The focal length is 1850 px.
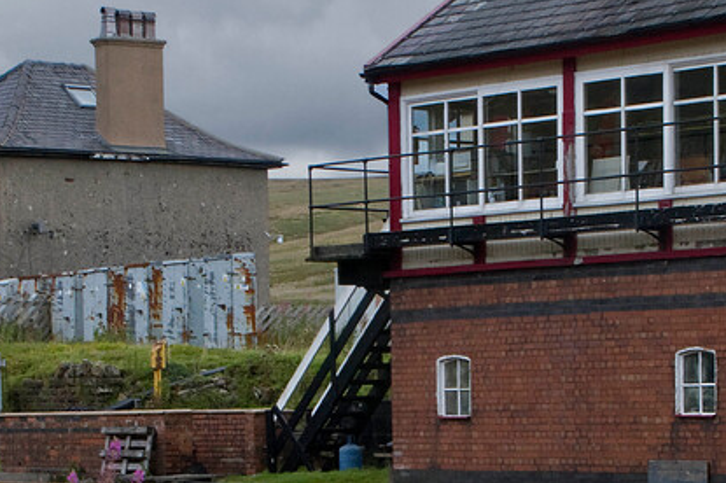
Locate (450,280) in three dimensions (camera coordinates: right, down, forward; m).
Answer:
(1.14, 0.51, 24.06)

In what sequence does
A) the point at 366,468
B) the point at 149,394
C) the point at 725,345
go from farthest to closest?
the point at 149,394
the point at 366,468
the point at 725,345

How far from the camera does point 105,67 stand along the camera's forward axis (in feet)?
152

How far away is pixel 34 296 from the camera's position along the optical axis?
38759 mm

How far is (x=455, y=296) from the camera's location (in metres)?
24.0

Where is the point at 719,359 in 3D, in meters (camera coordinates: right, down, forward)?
(4.13, 1.37, 21.24)

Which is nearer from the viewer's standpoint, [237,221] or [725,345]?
[725,345]

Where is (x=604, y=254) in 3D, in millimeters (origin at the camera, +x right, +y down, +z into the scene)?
(2950, 159, 22489)

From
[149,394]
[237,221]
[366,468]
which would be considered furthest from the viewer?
[237,221]

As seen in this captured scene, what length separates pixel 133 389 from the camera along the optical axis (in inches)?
1279

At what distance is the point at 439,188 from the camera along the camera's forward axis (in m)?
24.6

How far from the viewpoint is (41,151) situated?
1748 inches

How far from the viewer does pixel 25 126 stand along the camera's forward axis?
149ft

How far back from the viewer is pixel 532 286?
76.1 feet

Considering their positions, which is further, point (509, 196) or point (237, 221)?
point (237, 221)

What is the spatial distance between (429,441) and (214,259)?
1558 centimetres

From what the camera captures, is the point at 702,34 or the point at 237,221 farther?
the point at 237,221

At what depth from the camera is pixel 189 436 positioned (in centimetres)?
2842

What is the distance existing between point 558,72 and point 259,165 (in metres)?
26.6

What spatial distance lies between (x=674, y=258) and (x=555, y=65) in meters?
3.14

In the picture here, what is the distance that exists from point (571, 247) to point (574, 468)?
2.73 meters

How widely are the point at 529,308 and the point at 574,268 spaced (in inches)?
34.9

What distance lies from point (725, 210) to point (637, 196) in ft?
4.45
